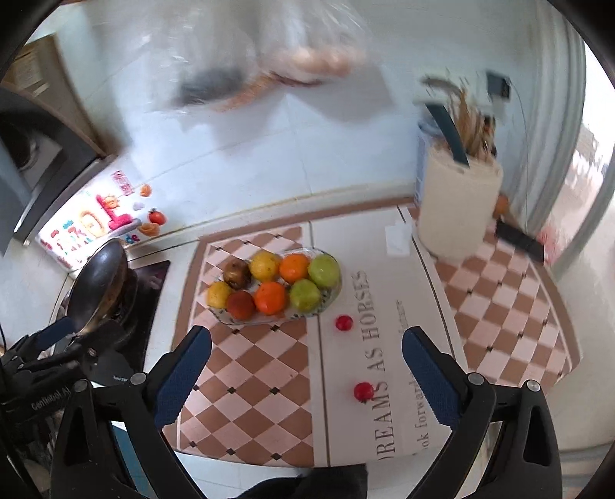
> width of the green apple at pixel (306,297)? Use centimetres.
~5.5 cm
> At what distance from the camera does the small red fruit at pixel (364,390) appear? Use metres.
~0.313 m
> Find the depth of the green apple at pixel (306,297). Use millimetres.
~403 mm
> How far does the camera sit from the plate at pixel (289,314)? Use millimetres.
~427 mm
